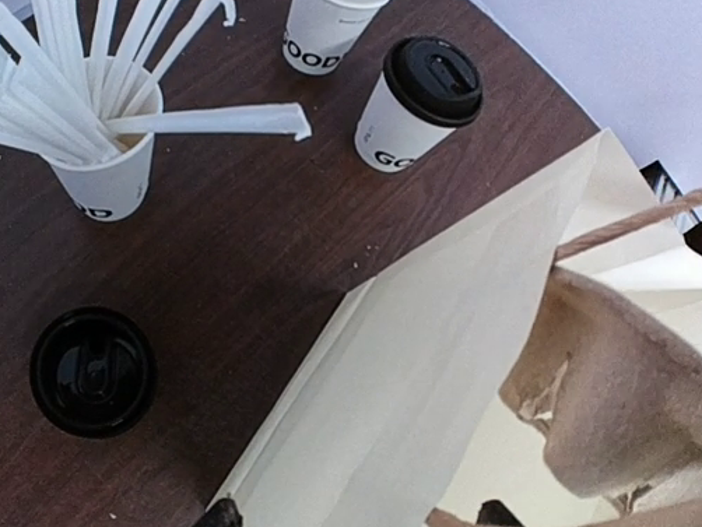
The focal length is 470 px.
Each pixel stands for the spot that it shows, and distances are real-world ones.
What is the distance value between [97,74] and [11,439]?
0.264 meters

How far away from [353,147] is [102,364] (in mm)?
293

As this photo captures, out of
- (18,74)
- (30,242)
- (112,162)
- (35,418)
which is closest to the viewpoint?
(18,74)

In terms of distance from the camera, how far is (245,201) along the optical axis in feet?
1.272

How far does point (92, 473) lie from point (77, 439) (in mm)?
27

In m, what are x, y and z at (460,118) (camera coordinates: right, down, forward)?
(0.085, -0.113, 0.349)

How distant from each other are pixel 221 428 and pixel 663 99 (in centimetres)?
71.7

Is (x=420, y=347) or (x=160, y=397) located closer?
(x=420, y=347)

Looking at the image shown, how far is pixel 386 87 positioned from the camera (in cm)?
35.0

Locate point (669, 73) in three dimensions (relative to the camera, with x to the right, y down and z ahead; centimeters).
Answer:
(45.7, -27.9, 53.7)

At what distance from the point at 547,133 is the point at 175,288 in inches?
19.07

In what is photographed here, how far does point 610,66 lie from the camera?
0.593 m

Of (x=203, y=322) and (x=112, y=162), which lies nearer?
(x=112, y=162)

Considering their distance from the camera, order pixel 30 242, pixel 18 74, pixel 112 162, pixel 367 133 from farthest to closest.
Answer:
pixel 367 133 → pixel 30 242 → pixel 112 162 → pixel 18 74

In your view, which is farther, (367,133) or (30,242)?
(367,133)

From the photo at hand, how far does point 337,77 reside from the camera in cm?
46.6

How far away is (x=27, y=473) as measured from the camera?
261 mm

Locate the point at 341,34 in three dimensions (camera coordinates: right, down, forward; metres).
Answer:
(-0.009, -0.208, 0.395)

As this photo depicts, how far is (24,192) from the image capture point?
0.322 meters

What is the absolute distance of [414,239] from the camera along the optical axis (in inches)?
17.05

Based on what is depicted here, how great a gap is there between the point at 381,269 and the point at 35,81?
1.041 ft

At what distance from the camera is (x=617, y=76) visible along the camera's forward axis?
23.47 inches

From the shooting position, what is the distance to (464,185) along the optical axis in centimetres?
47.9
